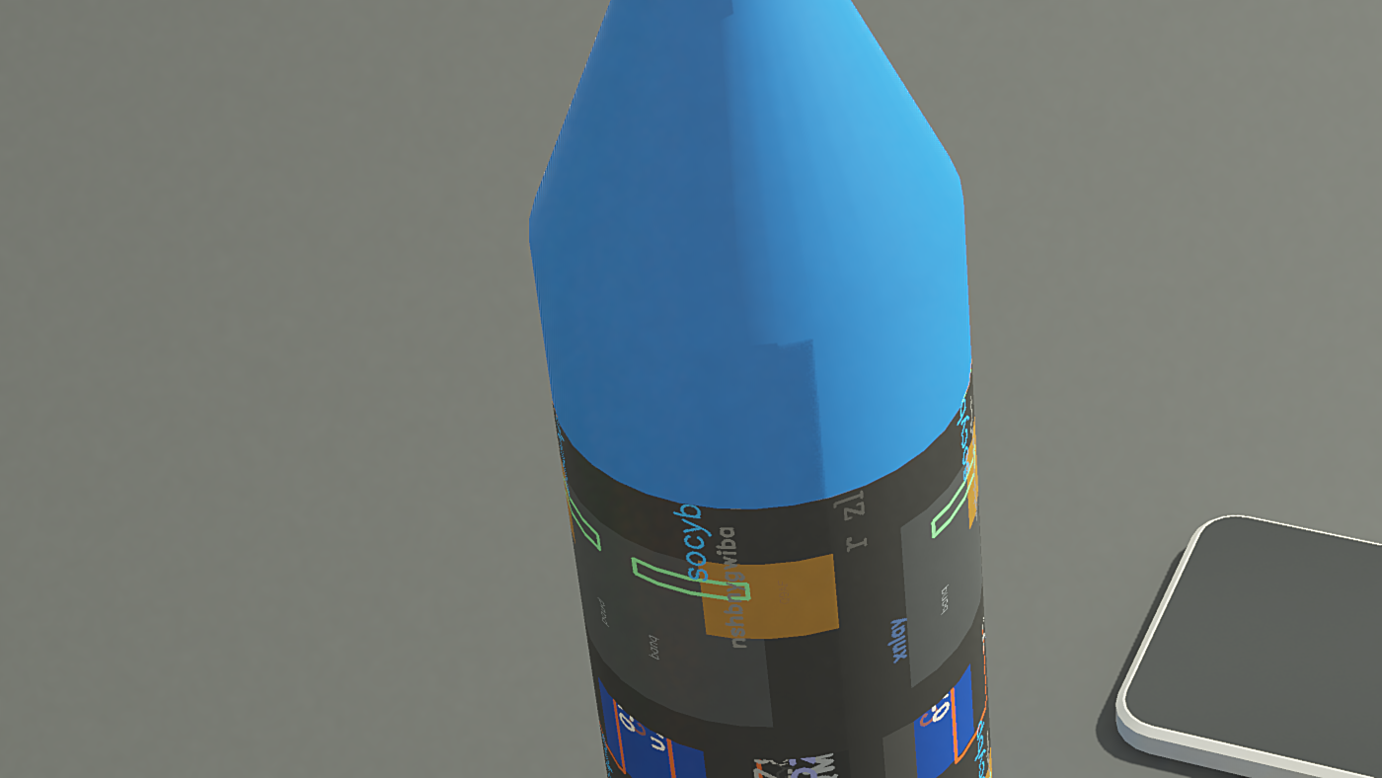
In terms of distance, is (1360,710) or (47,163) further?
(47,163)

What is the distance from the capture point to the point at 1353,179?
2.997ft

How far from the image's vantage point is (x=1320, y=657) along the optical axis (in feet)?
2.517

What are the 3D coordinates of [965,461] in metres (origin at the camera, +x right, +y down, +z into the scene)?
(0.049, 0.013, 0.632)

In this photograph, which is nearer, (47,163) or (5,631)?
(5,631)

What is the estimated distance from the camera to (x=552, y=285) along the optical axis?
1.970 ft

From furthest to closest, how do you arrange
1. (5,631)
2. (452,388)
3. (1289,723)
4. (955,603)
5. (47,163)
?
(47,163) > (452,388) > (5,631) > (1289,723) > (955,603)

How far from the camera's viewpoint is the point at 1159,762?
75.8cm

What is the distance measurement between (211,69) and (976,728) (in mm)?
411

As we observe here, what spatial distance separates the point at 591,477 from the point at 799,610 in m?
0.044

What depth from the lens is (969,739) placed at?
0.670 m

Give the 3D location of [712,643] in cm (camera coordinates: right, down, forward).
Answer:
(0.4, 4.5, 62.9)

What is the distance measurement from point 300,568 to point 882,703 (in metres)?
0.230

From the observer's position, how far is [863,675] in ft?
2.084

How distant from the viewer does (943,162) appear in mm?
606

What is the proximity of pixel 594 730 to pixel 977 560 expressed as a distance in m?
0.155

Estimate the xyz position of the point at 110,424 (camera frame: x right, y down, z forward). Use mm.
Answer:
(-146, 9, 881)

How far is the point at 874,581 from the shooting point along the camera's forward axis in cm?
62.3

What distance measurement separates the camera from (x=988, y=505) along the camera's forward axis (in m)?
0.828

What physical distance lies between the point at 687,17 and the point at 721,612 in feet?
0.372

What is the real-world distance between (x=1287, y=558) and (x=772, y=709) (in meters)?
0.198

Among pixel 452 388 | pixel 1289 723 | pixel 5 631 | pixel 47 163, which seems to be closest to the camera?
pixel 1289 723

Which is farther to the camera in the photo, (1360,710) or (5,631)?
(5,631)
